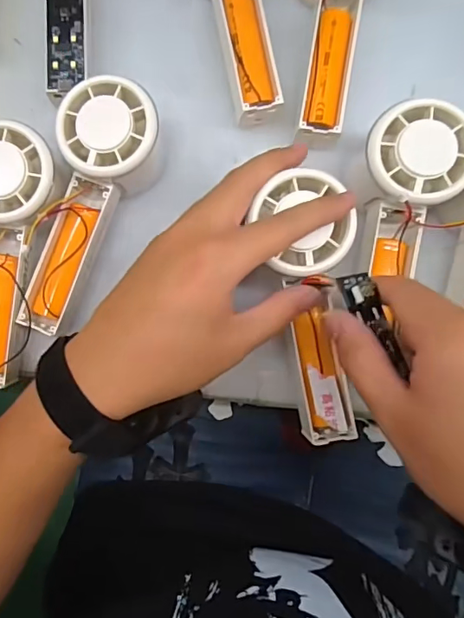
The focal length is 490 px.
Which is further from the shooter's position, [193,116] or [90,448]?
[193,116]

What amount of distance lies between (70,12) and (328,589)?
1.342 ft

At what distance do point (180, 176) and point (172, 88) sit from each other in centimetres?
6.3

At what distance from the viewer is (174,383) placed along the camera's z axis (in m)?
0.243

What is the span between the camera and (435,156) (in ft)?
0.921

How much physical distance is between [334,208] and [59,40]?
0.200 metres

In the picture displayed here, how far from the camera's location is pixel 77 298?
289 millimetres

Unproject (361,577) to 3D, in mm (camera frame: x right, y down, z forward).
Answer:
(89, 194, 377)

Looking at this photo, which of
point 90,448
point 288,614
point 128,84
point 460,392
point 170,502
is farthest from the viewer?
point 170,502

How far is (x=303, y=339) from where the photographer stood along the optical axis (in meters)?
0.290

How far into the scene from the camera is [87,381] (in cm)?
23.2

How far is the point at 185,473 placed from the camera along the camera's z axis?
0.459 metres

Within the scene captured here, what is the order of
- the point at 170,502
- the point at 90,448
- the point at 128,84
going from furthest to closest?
the point at 170,502, the point at 128,84, the point at 90,448

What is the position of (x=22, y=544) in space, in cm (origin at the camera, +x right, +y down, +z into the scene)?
(-12.9, 14.4, 28.8)

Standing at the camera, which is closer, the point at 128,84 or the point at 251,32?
the point at 128,84

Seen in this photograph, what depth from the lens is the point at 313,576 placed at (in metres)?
0.353

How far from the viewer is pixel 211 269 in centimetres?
23.0

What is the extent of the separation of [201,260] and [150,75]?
17.2cm

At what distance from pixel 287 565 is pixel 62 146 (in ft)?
1.040

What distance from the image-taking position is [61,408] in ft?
0.759

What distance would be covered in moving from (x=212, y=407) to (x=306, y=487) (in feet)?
0.371

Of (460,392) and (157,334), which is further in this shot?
(157,334)

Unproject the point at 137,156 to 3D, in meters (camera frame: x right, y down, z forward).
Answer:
(-0.054, -0.085, 0.267)
